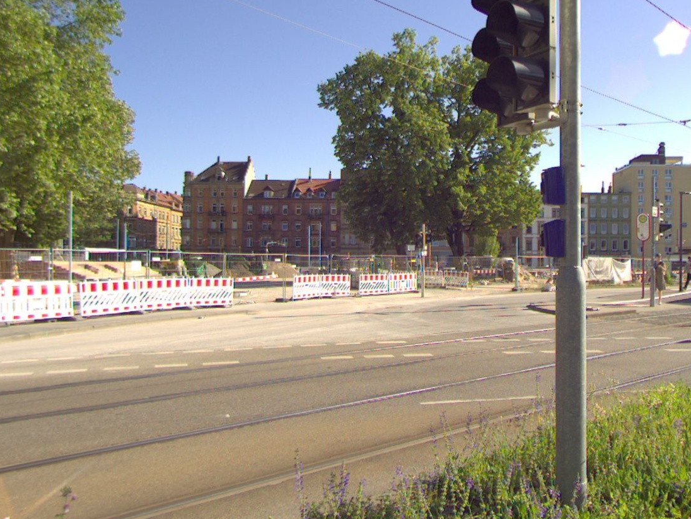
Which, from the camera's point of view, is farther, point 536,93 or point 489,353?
point 489,353

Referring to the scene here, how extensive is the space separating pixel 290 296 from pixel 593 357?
733 inches

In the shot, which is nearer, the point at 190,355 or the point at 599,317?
the point at 190,355

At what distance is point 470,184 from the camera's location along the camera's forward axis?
56.7 m

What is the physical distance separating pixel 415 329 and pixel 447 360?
13.0 ft

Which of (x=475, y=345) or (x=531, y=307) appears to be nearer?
(x=475, y=345)

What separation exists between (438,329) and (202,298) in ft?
40.3

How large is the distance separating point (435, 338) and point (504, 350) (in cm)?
182

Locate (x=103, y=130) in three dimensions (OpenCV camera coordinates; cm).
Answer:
(-1364, -704, 3615)

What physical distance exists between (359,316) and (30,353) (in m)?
8.50

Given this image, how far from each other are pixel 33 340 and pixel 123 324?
10.9 feet

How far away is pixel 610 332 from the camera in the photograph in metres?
12.6

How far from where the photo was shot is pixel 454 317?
16.2 m

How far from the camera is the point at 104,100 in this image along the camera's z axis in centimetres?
3589

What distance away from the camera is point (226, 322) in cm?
1543

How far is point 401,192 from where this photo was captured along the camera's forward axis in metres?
50.8

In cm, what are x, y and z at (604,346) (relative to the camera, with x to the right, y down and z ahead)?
(460, 148, 1077)

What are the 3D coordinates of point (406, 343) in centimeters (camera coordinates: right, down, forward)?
(110, 143, 1093)

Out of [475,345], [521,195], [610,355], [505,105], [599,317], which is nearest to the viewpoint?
[505,105]

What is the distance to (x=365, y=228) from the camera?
58.9m

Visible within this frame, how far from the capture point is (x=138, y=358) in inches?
383

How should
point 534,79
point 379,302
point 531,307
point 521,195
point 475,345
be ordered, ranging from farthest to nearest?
1. point 521,195
2. point 379,302
3. point 531,307
4. point 475,345
5. point 534,79

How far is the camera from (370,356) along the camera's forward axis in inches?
378
